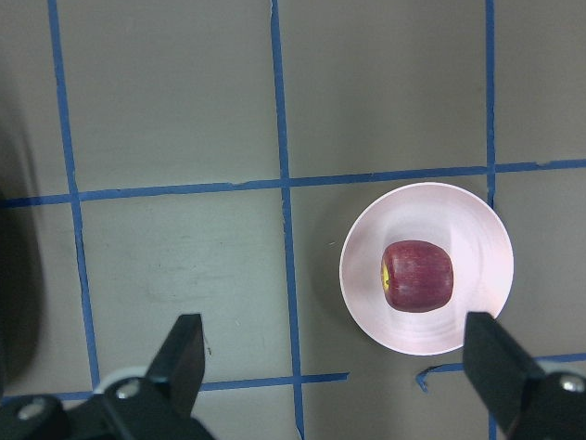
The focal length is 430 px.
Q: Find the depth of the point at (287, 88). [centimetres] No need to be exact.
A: 48 cm
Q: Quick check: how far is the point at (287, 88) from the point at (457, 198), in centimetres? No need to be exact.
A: 22 cm
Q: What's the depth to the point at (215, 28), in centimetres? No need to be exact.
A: 47 cm
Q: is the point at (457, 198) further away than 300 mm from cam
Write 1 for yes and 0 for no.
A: 1
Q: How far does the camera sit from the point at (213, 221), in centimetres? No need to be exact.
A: 50 cm
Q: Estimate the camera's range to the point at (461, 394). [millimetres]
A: 526 mm
